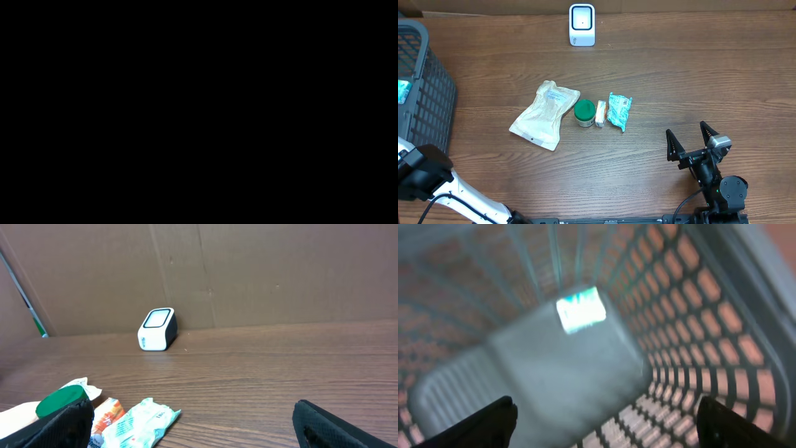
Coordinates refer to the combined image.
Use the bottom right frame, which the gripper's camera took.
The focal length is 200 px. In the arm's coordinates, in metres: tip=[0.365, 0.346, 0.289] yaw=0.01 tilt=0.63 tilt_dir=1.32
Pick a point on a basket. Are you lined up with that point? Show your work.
Basket: pixel (696, 318)
Spot straight below the gripper: (569, 378)
Offset right in the picture ≈ 0.123 m
Offset up in the picture ≈ 0.072 m
Picture right, in the arm's axes = (cos(yaw), sin(yaw)) = (cos(0.01), sin(0.01)) = (1.000, 0.010)
Picture up, in the arm's axes = (-sin(yaw), cos(yaw)) = (-0.010, 1.000)
Move = offset right * picture right + offset up * picture up = 0.123 * (1.000, 0.010) + 0.072 * (-0.010, 1.000) = (0.122, 0.073) m
New position = tip + move = (0.365, 0.346) + (0.122, 0.073) = (0.487, 0.419) m
Length of the move = sqrt(0.122^2 + 0.073^2) = 0.142 m
Lined up (within 0.02 m)? 0.142 >= 0.02, so no
